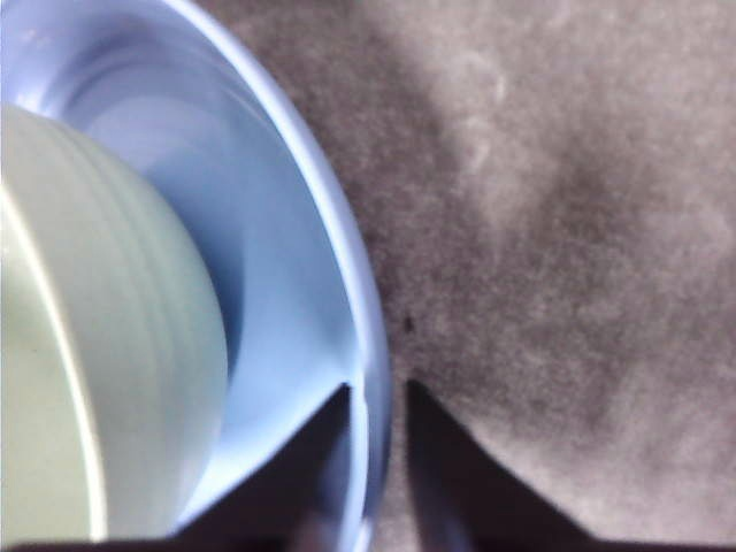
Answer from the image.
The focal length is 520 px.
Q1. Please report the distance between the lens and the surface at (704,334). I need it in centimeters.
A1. About 9.1 centimetres

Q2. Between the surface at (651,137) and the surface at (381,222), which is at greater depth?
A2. The surface at (381,222)

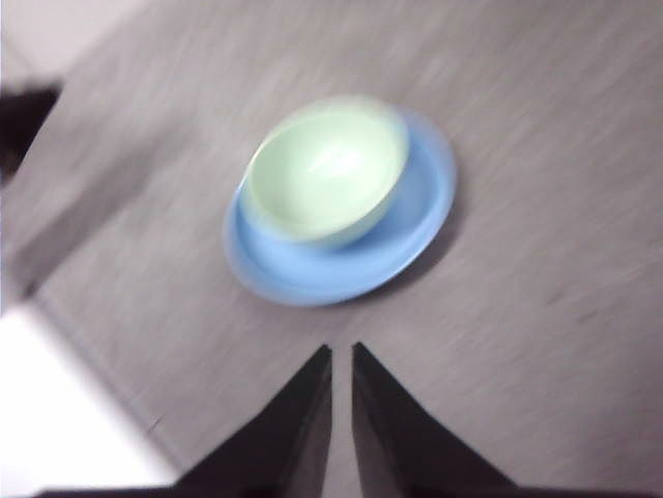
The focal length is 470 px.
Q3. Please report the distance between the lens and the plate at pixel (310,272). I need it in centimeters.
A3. About 40.0 centimetres

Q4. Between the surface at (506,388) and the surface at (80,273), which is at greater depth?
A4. The surface at (80,273)

